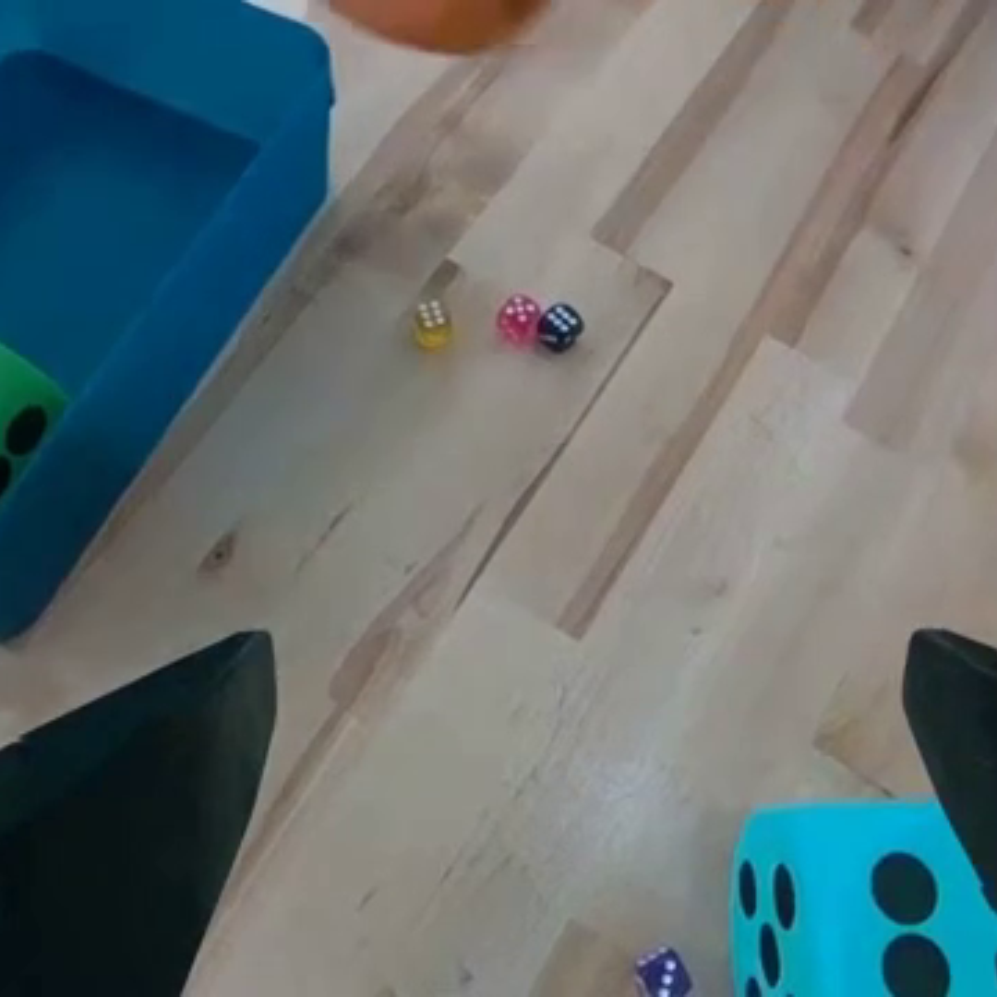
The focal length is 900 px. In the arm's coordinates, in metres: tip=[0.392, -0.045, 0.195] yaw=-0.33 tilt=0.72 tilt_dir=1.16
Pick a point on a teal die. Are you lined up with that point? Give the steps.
Teal die: pixel (868, 923)
Spot straight below the gripper: (502, 786)
Gap right in the picture ≈ 0.088 m
Gap up in the picture ≈ -0.038 m
Picture right, in the arm's axes = (cos(yaw), sin(yaw)) = (cos(-0.33), sin(-0.33)) = (0.946, -0.324)
Picture up, in the arm's axes = (-sin(yaw), cos(yaw)) = (0.324, 0.946)
Move = gap right × picture right + gap up × picture up = 0.088 × (0.946, -0.324) + (-0.038) × (0.324, 0.946) = (0.071, -0.064) m
Goal = tip + move = (0.392, -0.045) + (0.071, -0.064) = (0.463, -0.109) m
Length of the move = √(0.071² + (-0.064)²) = 0.096 m
Lined up (within 0.02 m)? 0.096 ≥ 0.02, so no
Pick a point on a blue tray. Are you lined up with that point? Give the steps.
Blue tray: pixel (42, 162)
Spot straight below the gripper: (502, 786)
Gap right in the picture ≈ -0.201 m
Gap up in the picture ≈ 0.256 m
Picture right, in the arm's axes = (cos(yaw), sin(yaw)) = (cos(-0.33), sin(-0.33)) = (0.946, -0.324)
Picture up, in the arm's axes = (-sin(yaw), cos(yaw)) = (0.324, 0.946)
Move = gap right × picture right + gap up × picture up = -0.201 × (0.946, -0.324) + 0.256 × (0.324, 0.946) = (-0.107, 0.307) m
Goal = tip + move = (0.392, -0.045) + (-0.107, 0.307) = (0.285, 0.262) m
Length of the move = √((-0.107)² + 0.307²) = 0.325 m
Lined up (within 0.02 m)? 0.325 ≥ 0.02, so no
